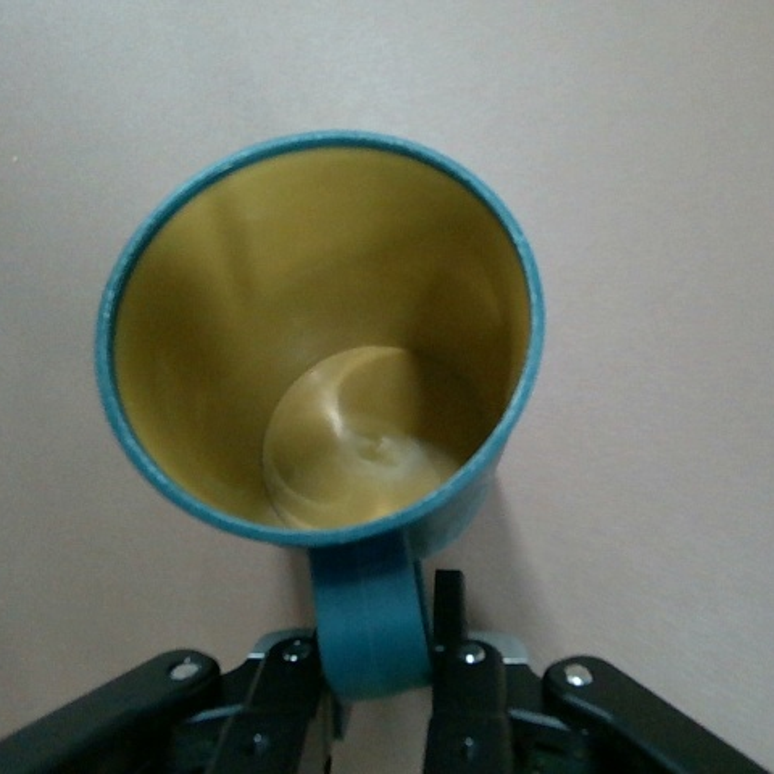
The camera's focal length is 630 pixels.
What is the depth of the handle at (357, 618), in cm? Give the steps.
Real size ≈ 1.9 cm
Edges: (318, 623), (425, 611)
Size in the image = √((425 - 318)² + (623 - 611)²) = 108 px
Distance = focal length × real size / size in the image = 630 × 1.9 / 108 = 11.1 cm
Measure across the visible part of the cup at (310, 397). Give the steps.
Real size ≈ 7.6 cm
Edges: (99, 323), (495, 462)
Size in the image = √((495 - 99)² + (462 - 323)²) = 420 px
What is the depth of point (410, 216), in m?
0.137
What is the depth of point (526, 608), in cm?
20.7
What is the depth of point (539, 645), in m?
0.204
